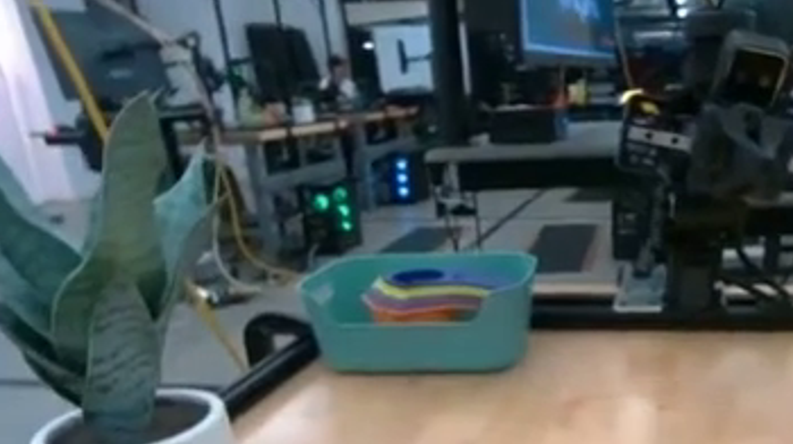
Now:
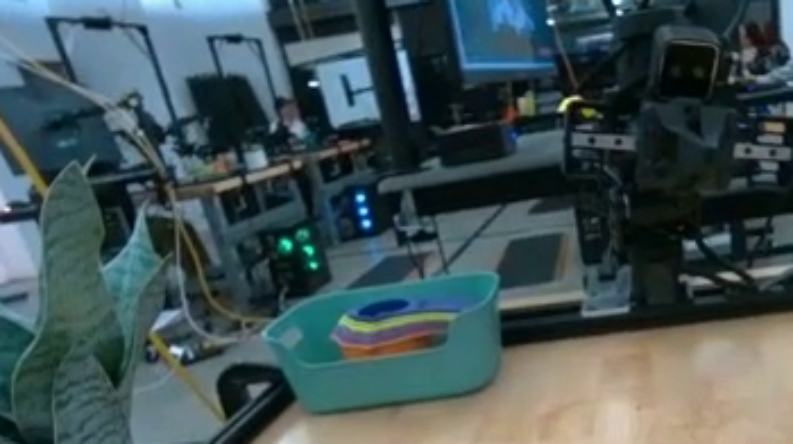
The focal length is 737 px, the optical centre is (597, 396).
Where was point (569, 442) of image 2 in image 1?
[587, 433]
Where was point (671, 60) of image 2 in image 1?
[738, 65]
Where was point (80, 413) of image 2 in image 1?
[115, 340]
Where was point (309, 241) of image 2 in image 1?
[345, 201]
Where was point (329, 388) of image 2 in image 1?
[355, 349]
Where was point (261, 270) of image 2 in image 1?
[294, 224]
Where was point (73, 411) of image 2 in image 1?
[109, 337]
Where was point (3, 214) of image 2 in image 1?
[49, 135]
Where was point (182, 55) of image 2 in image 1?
[244, 1]
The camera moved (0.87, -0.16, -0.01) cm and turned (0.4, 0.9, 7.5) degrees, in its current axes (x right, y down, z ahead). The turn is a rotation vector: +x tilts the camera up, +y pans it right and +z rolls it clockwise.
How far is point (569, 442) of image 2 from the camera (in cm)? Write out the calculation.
Same point in image 1: (587, 433)
Lens distortion: small
Without the rotation = (587, 433) rotated by (-0.4, -0.9, -7.5) degrees = (581, 440)
Disparity in x = 581 - 569 = 12 px
Pixels from centre = 581 - 597 = -16 px
Depth = (focal length * move right - pixels from centre * move ahead) / disparity = (737 * 0.87 - (-16) * (-0.01)) / 12 = (641.19 - 0.16) / 12 = 641.03 / 12 = 53.4 cm
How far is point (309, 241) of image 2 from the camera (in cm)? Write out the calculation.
Same point in image 1: (345, 201)
Lens distortion: small
Without the rotation = (345, 201) rotated by (-0.4, -0.9, -7.5) degrees = (309, 241)
Disparity in x = 309 - 309 = 0 px, too small to triangulate
Depth ≈ 407.6 cm
